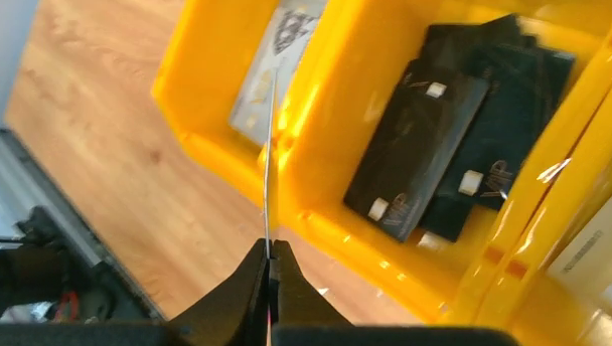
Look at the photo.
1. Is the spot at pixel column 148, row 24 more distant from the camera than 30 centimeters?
yes
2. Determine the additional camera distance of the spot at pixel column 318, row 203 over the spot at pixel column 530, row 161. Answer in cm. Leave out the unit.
9.6
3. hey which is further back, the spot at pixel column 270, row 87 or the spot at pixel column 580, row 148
spot at pixel column 270, row 87
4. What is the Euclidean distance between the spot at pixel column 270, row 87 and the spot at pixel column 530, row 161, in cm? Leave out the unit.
19.9
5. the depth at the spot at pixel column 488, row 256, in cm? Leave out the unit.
16.7
